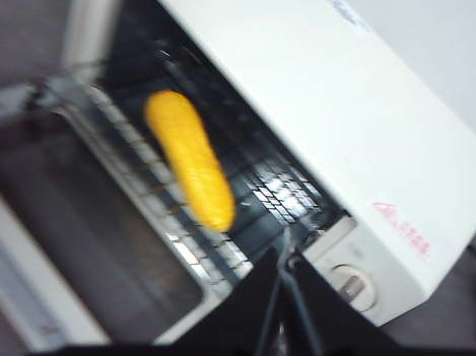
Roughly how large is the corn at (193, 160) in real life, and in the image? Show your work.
True size ~ 13.1 cm
Endpoints: (159, 91), (228, 229)
Size in pixels = sqrt((228 - 159)**2 + (229 - 91)**2) = 154 px
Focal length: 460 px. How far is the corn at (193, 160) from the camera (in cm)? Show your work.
Depth = focal length * true size / size in pixels = 460 * 13.1 / 154 = 39.1 cm
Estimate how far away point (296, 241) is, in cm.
50.8
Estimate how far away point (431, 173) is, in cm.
36.2
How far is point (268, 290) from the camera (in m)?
0.100
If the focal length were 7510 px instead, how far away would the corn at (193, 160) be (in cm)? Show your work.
Depth = focal length * true size / size in pixels = 7510 * 13.1 / 154 = 638.8 cm
